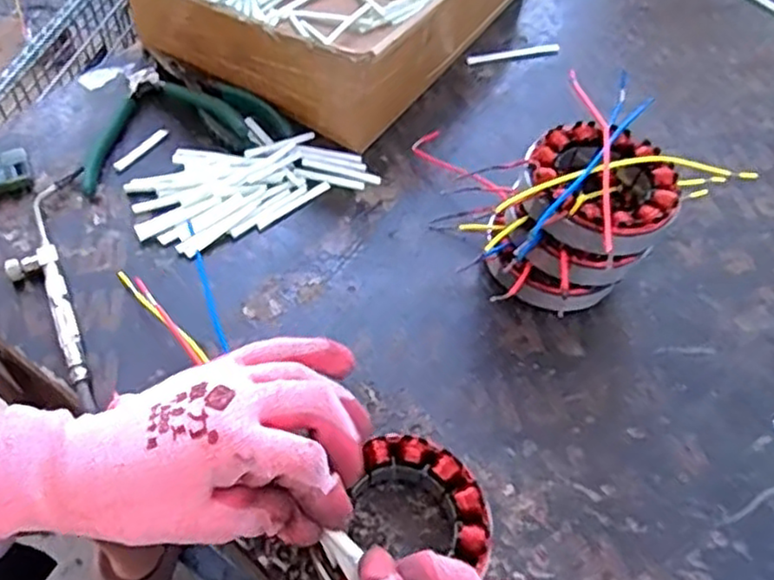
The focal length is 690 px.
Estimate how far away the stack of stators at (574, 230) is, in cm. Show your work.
Opposite edges: (631, 133), (533, 308)
Actual span ≈ 12.4 cm
Span in the image = √((631 - 533)² + (308 - 133)²) = 201 px
Depth = focal length × actual span / span in the image = 690 × 12.4 / 201 = 42.6 cm
